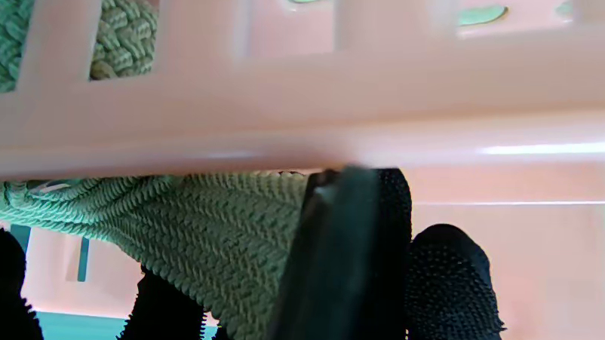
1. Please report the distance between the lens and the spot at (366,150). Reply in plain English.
From the lens, the spot at (366,150) is about 48 millimeters away.
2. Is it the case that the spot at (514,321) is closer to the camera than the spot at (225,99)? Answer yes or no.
no
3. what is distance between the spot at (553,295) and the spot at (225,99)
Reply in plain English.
Straight-line distance, the spot at (553,295) to the spot at (225,99): 151 millimeters.
